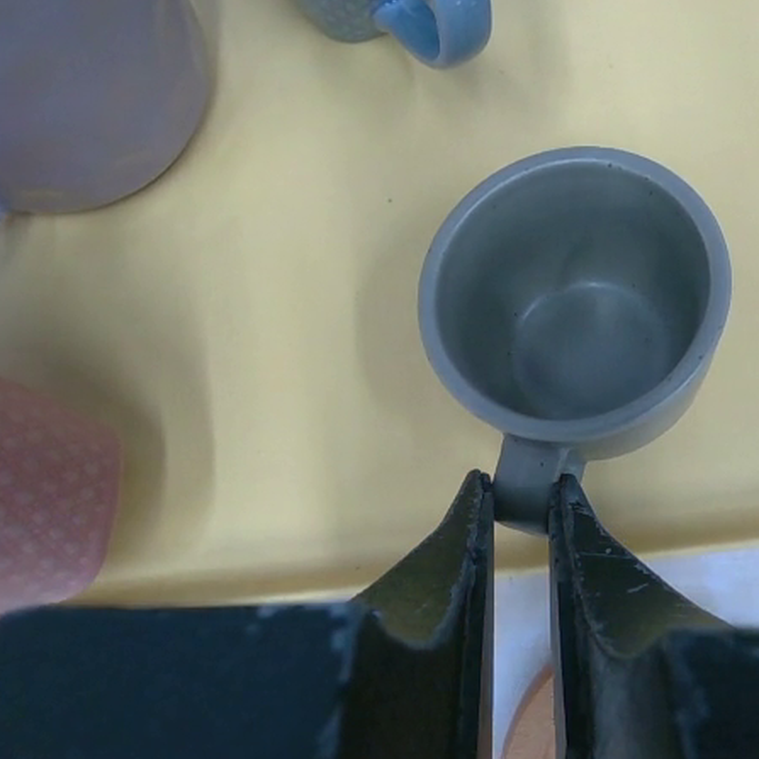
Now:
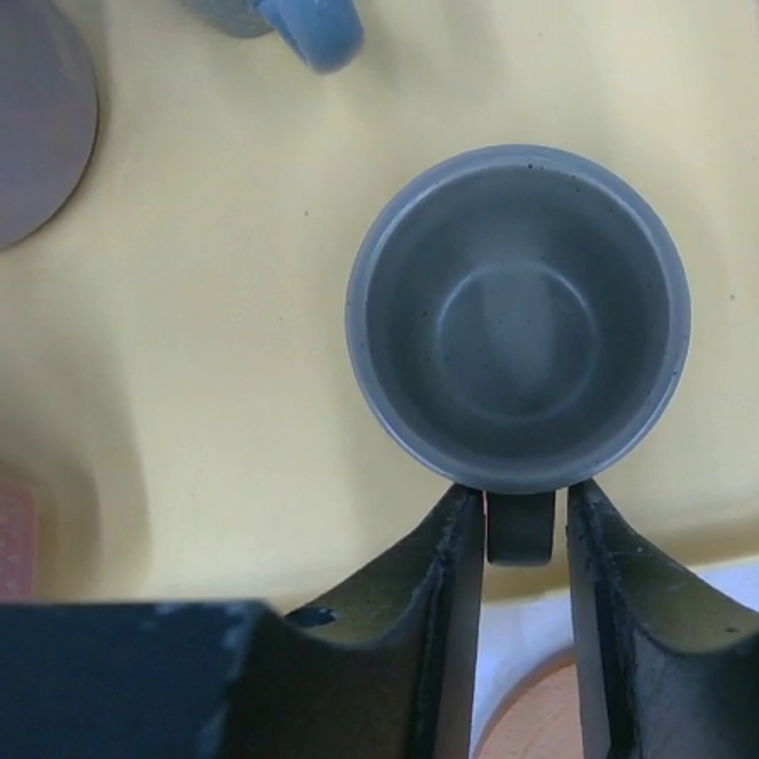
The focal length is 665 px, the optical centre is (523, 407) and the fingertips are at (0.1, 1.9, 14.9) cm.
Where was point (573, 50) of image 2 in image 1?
[638, 82]
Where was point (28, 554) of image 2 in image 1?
[111, 504]
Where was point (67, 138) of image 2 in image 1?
[183, 110]
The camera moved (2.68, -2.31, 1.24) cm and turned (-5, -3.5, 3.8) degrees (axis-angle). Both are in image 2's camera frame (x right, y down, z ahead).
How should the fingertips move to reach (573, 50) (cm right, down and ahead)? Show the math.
Match in image 1: (638, 82)
Lens distortion: small
Without the rotation = (638, 82) rotated by (5, 3.5, -3.8) degrees = (662, -7)
Disparity in x = 662 − 573 = 89 px
Pixels from centre = 662 − 523 = 139 px
Depth = (focal length × move right − pixels from centre × move ahead) ÷ disparity = (665 × 2.68 − 139 × 1.24) ÷ 89 = (1782.2 − 172.36) ÷ 89 = 1609.84 ÷ 89 = 18.1 cm
Right of the camera = (x − centre x) × depth ÷ focal length = (573 − 523) × 18.1 ÷ 665 = 1.4 cm
Down from the camera = (y − centre y) × depth ÷ focal length = (50 − 407) × 18.1 ÷ 665 = -9.7 cm
Offset = (right, down, depth) − fingertips = (1.4, -9.7, 18.1) − (0.1, 1.9, 14.9) = (1.3, -11.6, 3.2) cm
Between the fingers? no
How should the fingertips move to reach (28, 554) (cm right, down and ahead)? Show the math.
Match in image 1: (111, 504)
Lens distortion: small
Without the rotation = (111, 504) rotated by (5, 3.5, -3.8) degrees = (174, 468)
Disparity in x = 174 − 28 = 146 px
Pixels from centre = 174 − 523 = -349 px
Depth = (focal length × move right − pixels from centre × move ahead) ÷ disparity = (665 × 2.68 − (-349) × 1.24) ÷ 146 = (1782.2 − (-432.76)) ÷ 146 = 2214.96 ÷ 146 = 15.2 cm
Right of the camera ≈ -11.5 cm
Down from the camera ≈ 3.4 cm
Offset = (right, down, depth) − fingertips = (-11.5, 3.4, 15.2) − (0.1, 1.9, 14.9) = (-11.6, 1.5, 0.3) cm
Between the fingers? no
